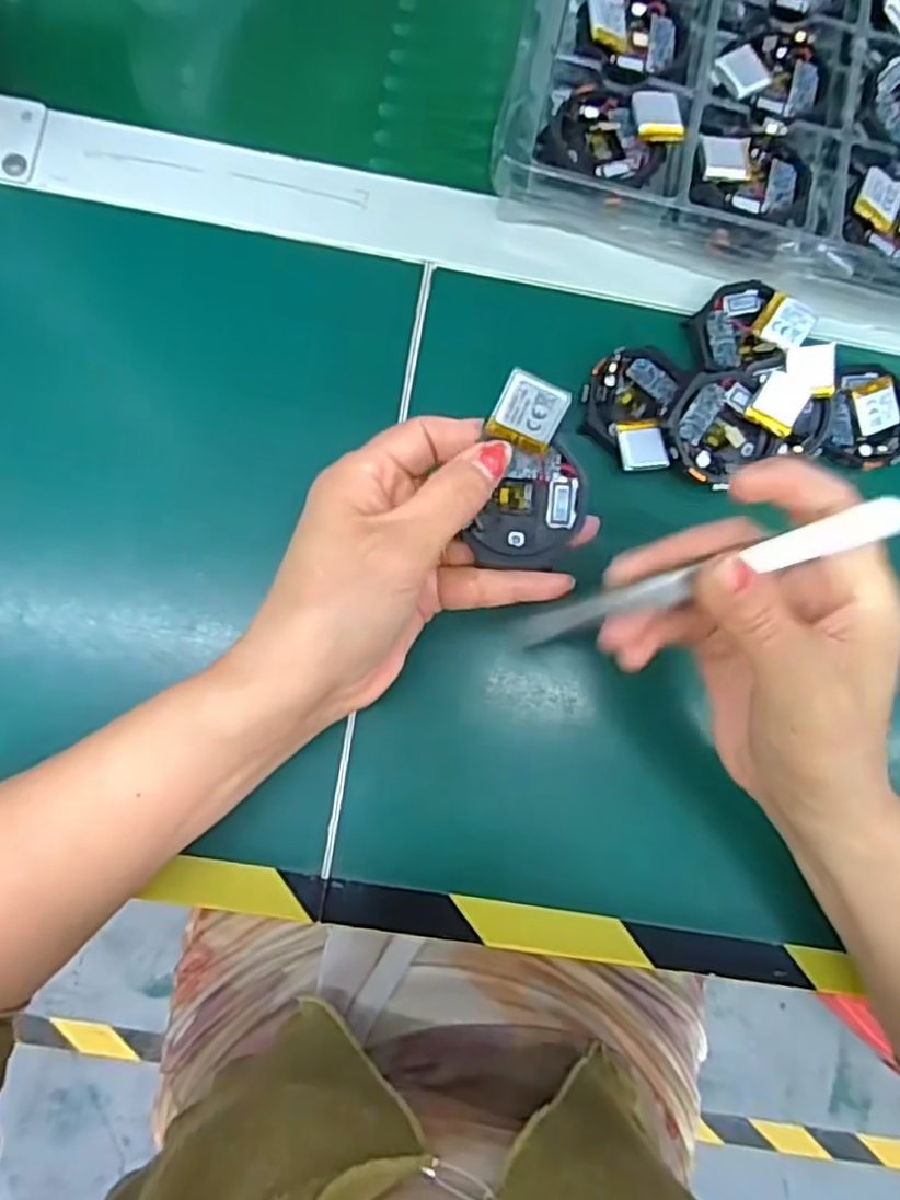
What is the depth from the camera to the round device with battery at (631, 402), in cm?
33.4
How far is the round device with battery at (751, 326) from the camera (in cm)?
33.9
